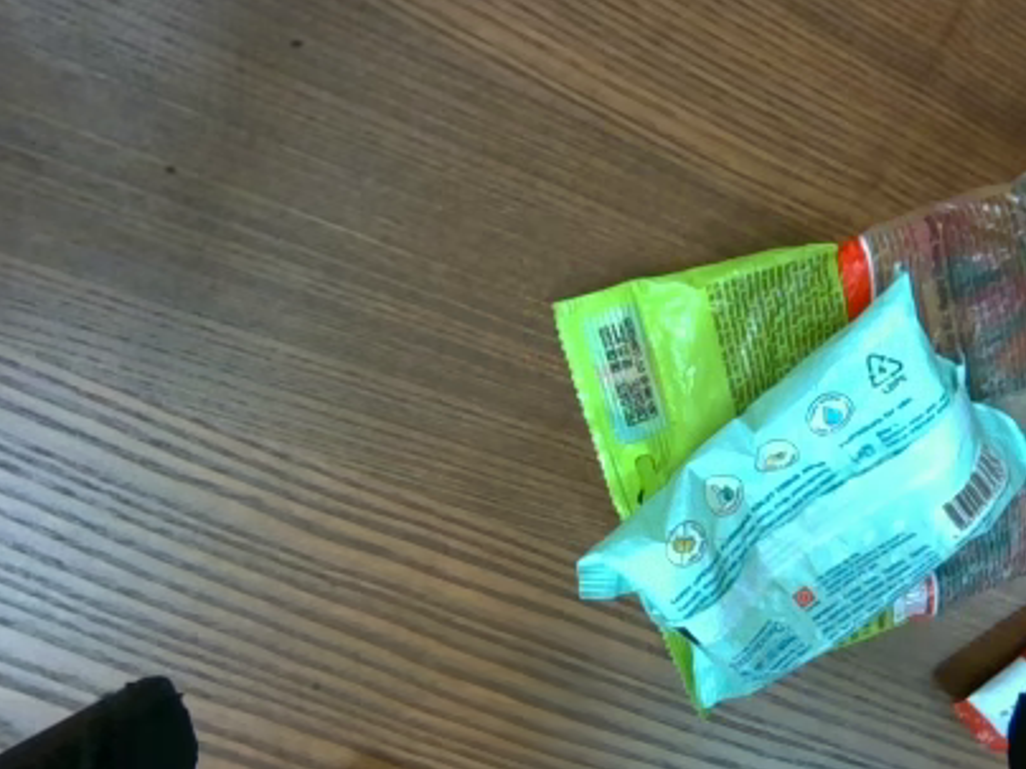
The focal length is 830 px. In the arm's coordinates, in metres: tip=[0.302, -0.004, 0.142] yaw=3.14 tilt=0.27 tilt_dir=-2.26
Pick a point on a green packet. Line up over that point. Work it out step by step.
Green packet: at (681, 341)
Spot straight below the gripper: (514, 414)
Offset right in the picture ≈ 0.047 m
Offset up in the picture ≈ 0.023 m
Picture right, in the arm's axes = (cos(yaw), sin(yaw)) = (cos(3.14), sin(3.14)) = (-1.000, 0.002)
Picture up, in the arm's axes = (-sin(yaw), cos(yaw)) = (-0.002, -1.000)
Move = offset right * picture right + offset up * picture up = 0.047 * (-1.000, 0.002) + 0.023 * (-0.002, -1.000) = (-0.047, -0.023) m
Target = tip + move = (0.302, -0.004) + (-0.047, -0.023) = (0.255, -0.027) m
Length of the move = sqrt((-0.047)^2 + (-0.023)^2) = 0.052 m
Lined up to begin with (within 0.02 m)? 0.052 >= 0.02, so no
